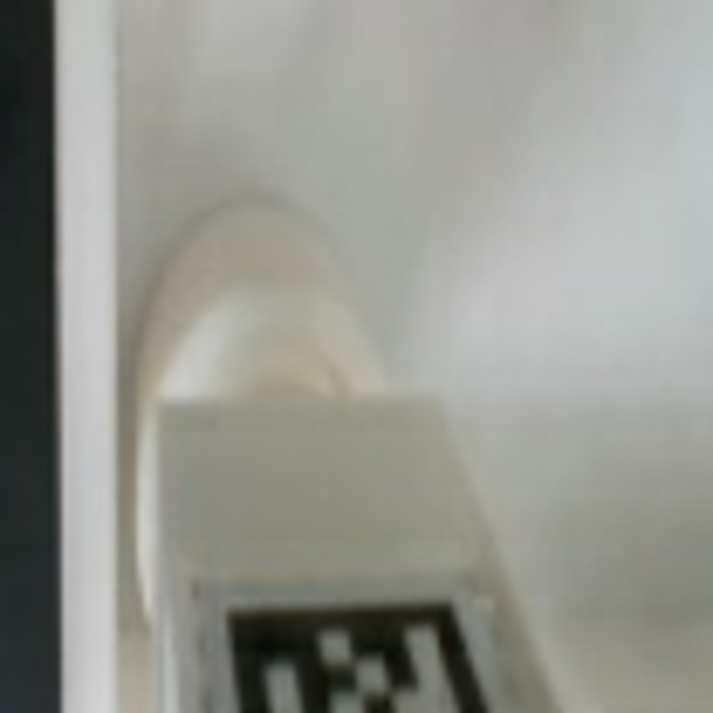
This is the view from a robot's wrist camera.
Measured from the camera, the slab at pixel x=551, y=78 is 156 millimetres away.
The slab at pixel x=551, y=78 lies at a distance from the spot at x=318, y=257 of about 35 millimetres.
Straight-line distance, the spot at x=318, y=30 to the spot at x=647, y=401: 58 millimetres.
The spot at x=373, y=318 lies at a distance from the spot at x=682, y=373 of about 46 millimetres.
